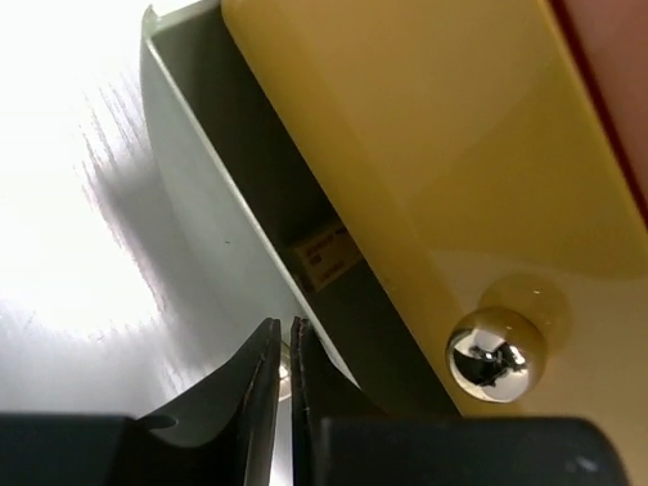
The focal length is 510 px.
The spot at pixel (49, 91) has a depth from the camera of 201 millimeters.
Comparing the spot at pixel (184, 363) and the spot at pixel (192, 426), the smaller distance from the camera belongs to the spot at pixel (192, 426).
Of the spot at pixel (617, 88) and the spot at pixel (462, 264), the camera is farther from the spot at pixel (462, 264).
